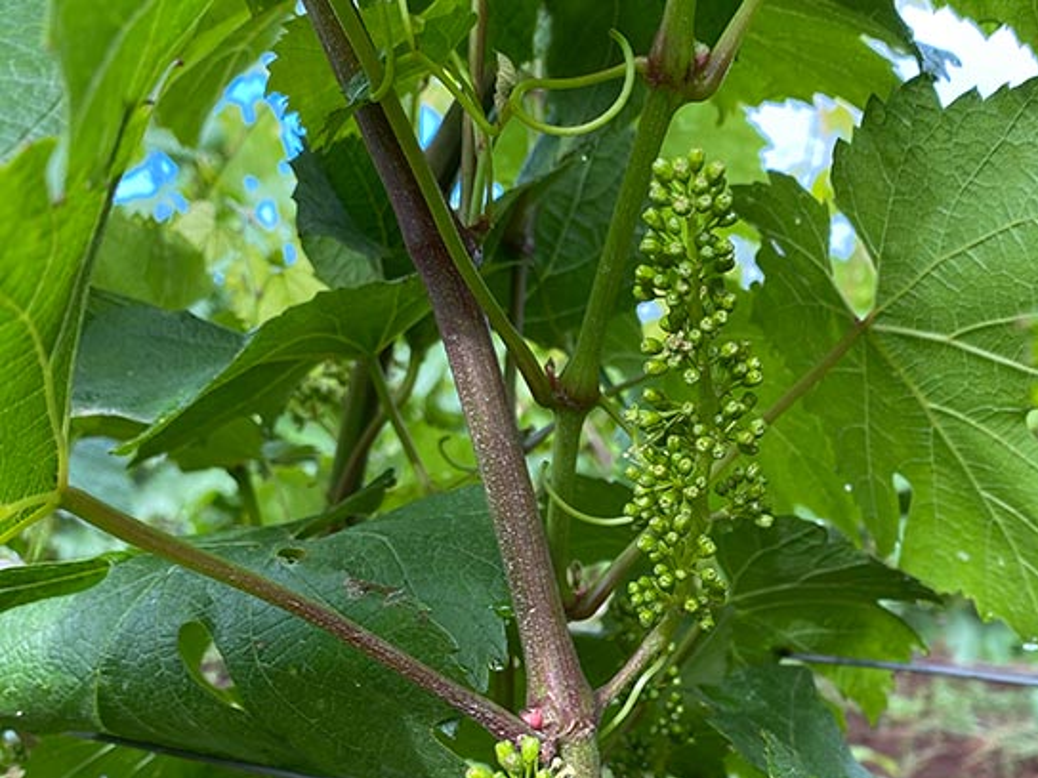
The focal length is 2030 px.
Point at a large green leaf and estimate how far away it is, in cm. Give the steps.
Location: (962, 344)
Endpoints: (922, 81), (1025, 635)
Apparent size = √((1025 - 922)² + (635 - 81)²) = 563 px
Physical size ≈ 14.0 cm
Depth = focal length × physical size / apparent size = 2030 × 14.0 / 563 = 50.5 cm
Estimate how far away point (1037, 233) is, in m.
0.473
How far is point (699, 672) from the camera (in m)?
0.552
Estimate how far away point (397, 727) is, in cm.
45.0
